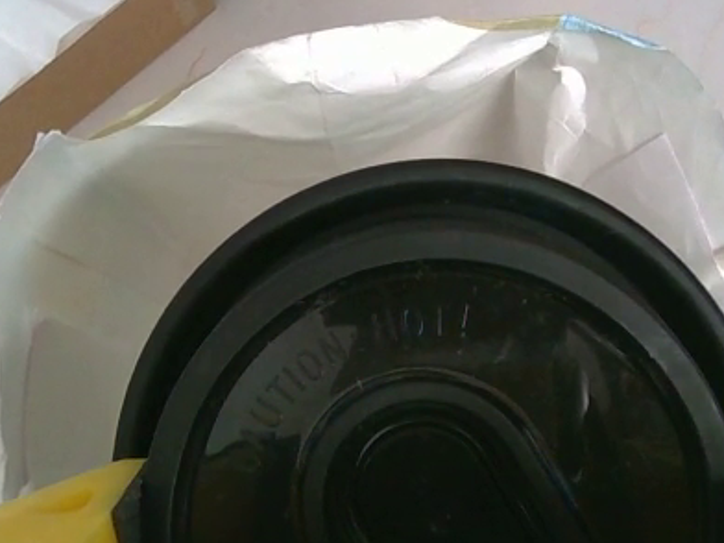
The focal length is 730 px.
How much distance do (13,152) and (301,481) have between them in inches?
15.38

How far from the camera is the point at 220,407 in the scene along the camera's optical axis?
0.282 feet

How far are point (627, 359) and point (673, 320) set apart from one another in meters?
0.013

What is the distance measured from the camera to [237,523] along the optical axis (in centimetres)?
8.5

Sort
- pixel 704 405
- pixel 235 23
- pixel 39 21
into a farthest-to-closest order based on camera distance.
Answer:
1. pixel 235 23
2. pixel 39 21
3. pixel 704 405

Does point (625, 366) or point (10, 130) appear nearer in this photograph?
point (625, 366)

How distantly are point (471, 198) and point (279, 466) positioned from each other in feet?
0.130

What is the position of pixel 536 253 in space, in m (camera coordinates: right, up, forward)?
(0.020, 0.002, 0.082)

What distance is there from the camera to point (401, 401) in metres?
0.082

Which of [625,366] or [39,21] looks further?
[39,21]

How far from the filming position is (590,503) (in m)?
0.083

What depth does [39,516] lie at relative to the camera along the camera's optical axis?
82 mm

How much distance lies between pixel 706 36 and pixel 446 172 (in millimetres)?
417

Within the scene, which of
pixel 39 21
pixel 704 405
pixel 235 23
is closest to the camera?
pixel 704 405

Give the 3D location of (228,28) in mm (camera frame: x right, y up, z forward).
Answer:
(-82, 149, 447)

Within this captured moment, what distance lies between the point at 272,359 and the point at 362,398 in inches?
0.45

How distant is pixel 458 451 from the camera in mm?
83

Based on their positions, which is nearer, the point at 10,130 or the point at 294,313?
the point at 294,313

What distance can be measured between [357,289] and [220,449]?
24 mm

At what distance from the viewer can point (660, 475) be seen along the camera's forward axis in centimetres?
8.2

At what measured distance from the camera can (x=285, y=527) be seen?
8.4cm

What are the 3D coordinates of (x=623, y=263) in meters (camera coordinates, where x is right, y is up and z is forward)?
(0.034, 0.001, 0.092)

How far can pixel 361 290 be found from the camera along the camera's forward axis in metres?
0.085
